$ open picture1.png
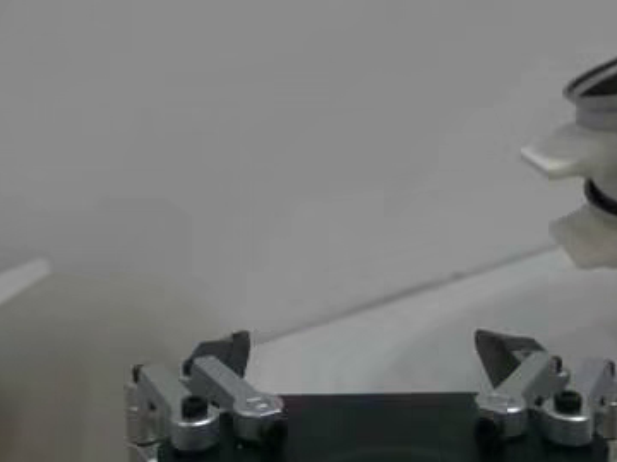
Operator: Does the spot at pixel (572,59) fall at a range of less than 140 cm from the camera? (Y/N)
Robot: Y
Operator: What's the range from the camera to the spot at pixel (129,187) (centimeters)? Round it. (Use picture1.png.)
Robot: Maybe 72 cm.
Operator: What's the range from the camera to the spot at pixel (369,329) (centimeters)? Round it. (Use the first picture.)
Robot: About 66 cm.
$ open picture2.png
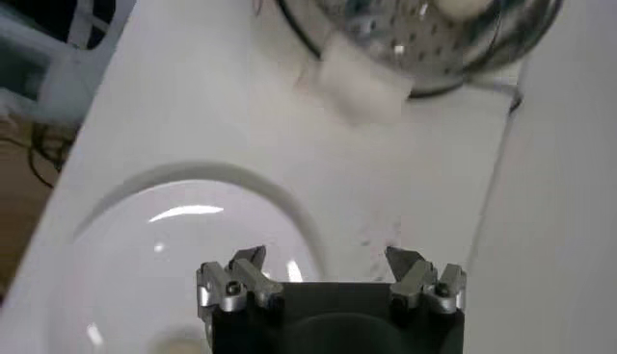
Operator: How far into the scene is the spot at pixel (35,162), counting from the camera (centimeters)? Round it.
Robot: I'd estimate 97 cm.
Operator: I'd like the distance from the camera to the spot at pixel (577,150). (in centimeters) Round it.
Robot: Looks like 42 cm.
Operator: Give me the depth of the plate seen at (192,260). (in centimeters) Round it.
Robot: Its depth is about 41 cm.
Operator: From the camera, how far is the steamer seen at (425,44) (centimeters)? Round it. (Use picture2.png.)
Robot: About 34 cm from the camera.
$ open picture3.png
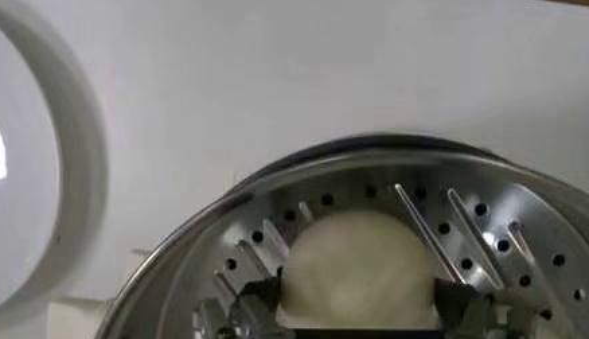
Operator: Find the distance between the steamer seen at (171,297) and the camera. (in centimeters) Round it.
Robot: Approximately 26 cm.
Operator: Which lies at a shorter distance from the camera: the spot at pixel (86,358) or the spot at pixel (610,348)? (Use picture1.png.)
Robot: The spot at pixel (610,348) is closer to the camera.
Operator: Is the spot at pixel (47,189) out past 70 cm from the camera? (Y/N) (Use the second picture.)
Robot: Y
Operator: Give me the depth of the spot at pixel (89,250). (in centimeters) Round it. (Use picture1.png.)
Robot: Depth: 75 cm.
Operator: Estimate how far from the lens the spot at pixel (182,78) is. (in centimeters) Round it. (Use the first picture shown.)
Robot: I'd estimate 68 cm.
